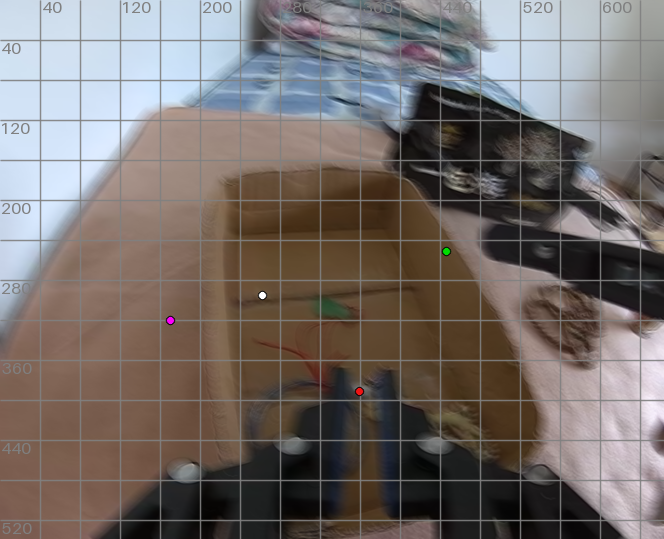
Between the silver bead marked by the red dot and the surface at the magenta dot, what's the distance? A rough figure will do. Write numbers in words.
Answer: Fifteen centimetres
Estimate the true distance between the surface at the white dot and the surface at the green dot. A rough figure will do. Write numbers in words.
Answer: Fifteen centimetres
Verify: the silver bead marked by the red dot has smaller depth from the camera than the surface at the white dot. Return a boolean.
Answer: True
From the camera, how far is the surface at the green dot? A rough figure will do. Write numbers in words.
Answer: Twenty-five centimetres
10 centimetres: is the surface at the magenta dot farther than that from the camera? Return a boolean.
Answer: True
